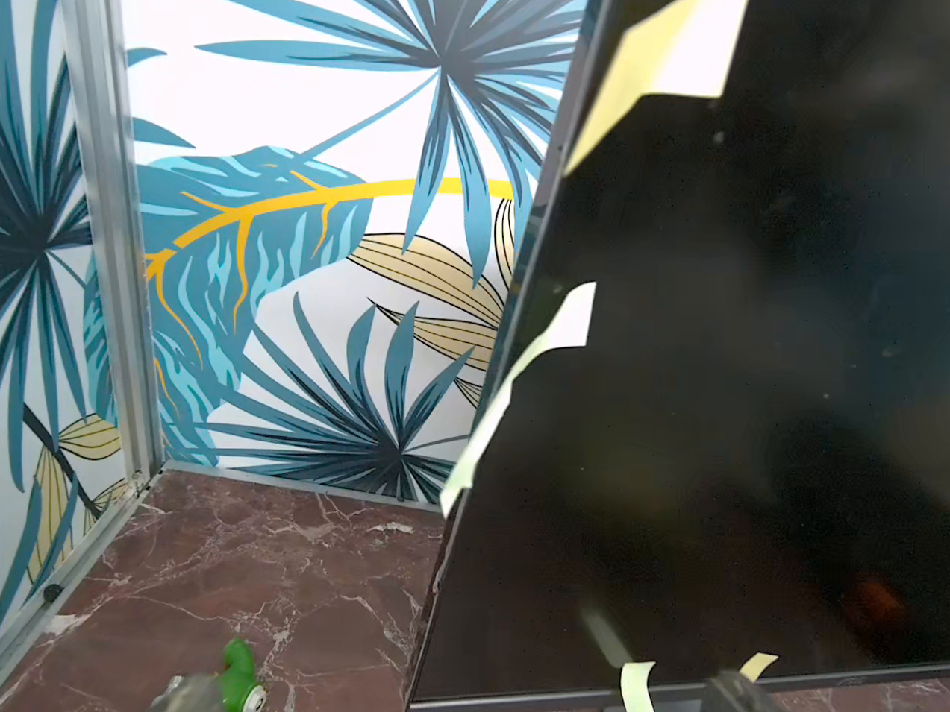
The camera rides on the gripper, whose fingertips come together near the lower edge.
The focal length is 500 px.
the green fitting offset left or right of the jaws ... 17.5 centimetres to the left
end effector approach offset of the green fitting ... 19.9 centimetres
